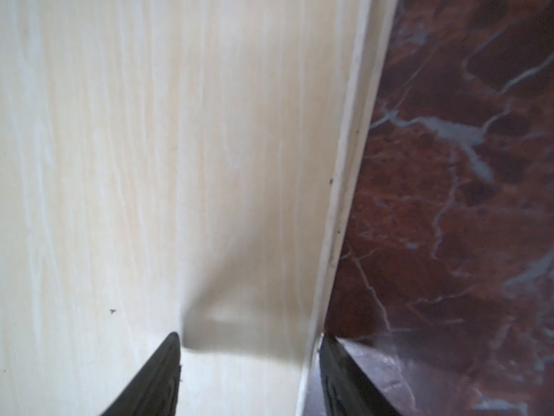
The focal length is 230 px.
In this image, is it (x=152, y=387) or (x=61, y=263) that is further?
(x=61, y=263)

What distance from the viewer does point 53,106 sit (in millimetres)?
81

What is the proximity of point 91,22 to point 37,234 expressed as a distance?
3.35 inches

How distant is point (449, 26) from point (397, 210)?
5.7 cm

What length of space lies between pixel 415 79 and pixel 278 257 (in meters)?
0.074

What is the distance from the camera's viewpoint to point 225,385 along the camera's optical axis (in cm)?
9.8

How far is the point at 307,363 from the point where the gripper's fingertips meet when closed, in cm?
2.4

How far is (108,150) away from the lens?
0.082m

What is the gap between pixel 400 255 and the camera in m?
0.096

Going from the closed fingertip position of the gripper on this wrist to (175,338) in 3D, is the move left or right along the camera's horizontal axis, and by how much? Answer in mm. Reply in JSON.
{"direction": "left", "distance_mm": 28}

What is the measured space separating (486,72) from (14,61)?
16.7 centimetres

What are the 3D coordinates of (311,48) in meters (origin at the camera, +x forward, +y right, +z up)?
(0.077, 0.011, 0.048)

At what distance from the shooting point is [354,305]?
0.102 meters

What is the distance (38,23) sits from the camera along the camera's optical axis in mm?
75

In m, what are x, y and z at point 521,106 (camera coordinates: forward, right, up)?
(0.083, 0.075, 0.029)

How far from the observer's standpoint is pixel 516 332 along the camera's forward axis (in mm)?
92

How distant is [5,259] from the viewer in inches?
3.79

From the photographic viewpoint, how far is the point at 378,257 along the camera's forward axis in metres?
0.098

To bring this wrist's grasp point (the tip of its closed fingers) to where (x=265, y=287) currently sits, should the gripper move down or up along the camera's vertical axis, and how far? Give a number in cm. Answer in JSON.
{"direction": "up", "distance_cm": 2.3}

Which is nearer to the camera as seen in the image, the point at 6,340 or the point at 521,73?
the point at 521,73

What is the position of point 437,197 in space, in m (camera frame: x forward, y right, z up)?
(0.091, 0.056, 0.003)

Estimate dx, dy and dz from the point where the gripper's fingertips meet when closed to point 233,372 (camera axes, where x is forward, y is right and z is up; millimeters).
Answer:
(2, -7, -13)

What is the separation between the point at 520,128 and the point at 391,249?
0.168 feet

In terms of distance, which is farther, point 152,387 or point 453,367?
point 453,367

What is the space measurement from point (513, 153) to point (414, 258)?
0.043 metres
